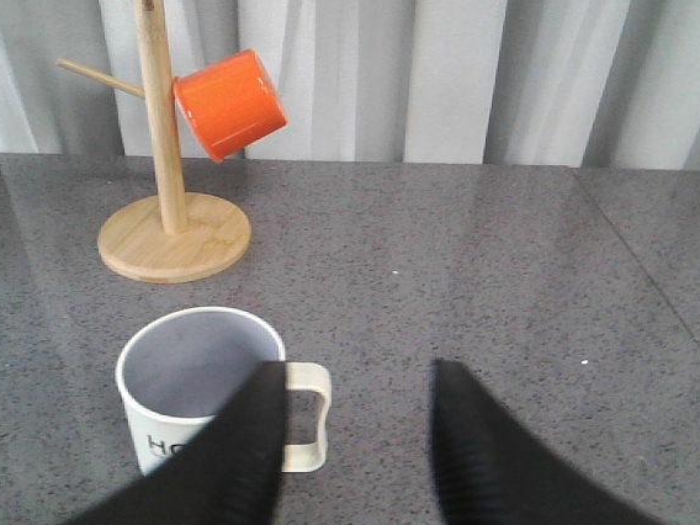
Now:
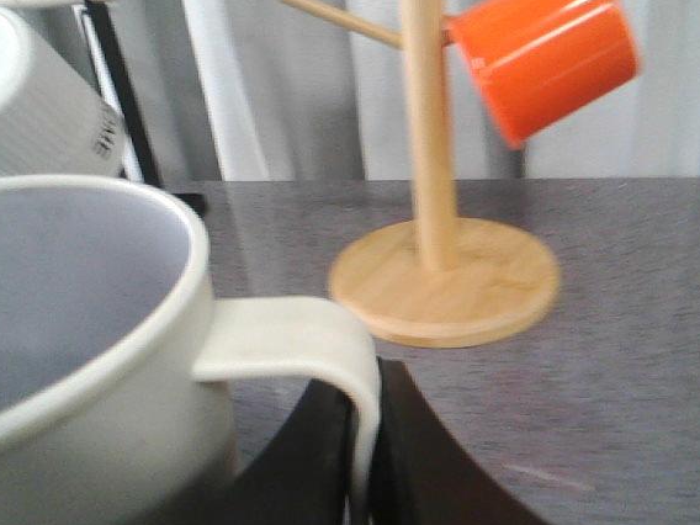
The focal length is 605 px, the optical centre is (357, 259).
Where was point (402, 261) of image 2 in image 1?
[150, 227]
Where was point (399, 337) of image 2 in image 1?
[146, 278]
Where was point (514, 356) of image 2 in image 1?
[217, 285]
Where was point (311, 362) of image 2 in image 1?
moved
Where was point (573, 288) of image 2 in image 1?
[259, 242]
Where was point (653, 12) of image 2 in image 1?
[315, 58]
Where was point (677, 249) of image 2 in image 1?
[324, 214]
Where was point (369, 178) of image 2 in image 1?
[126, 153]
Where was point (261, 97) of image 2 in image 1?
[29, 86]
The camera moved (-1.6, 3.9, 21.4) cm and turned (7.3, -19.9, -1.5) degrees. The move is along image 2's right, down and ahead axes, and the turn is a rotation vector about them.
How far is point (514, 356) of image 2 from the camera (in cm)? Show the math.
In image 1: (217, 285)
Lens distortion: small
With the camera's turn undone = (217, 285) rotated by (-7.3, 19.9, 1.5) degrees = (428, 362)
Parallax in x = 428 - 514 = -86 px
Pixels from centre = 428 - 357 = 71 px
Depth = (focal length * move right - pixels from centre * move ahead) / parallax = (605 * (-1.6) - 71 * 21.4) / (-86) = (-968 - 1519.4) / (-86) = -2487.4 / (-86) = 28.9 cm
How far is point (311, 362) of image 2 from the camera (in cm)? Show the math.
In image 1: it moved, so can't triangulate
Depth: about 8.7 cm
